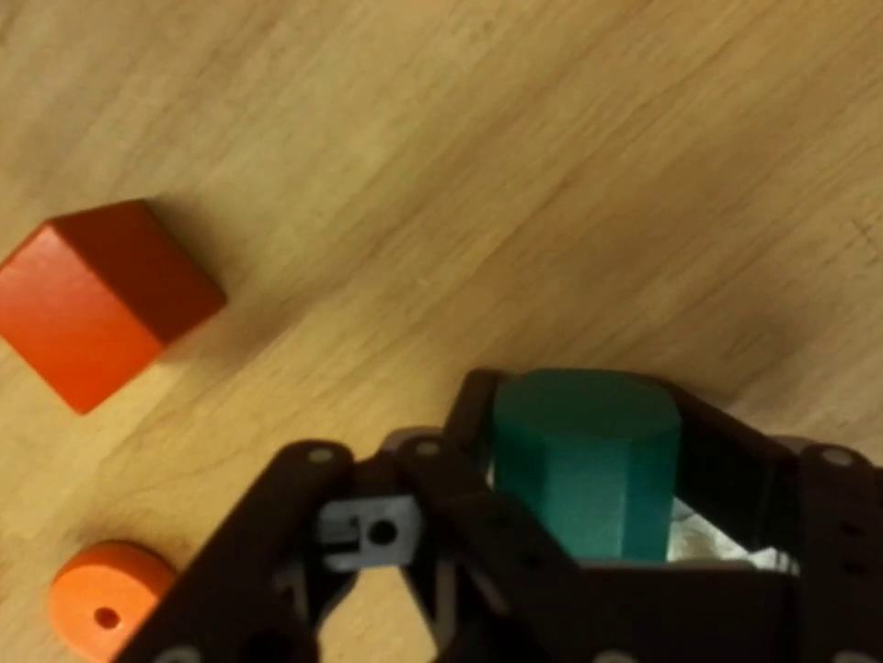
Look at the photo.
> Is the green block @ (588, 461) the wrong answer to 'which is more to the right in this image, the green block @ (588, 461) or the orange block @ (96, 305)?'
No.
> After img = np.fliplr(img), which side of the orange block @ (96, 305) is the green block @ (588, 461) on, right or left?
Left.
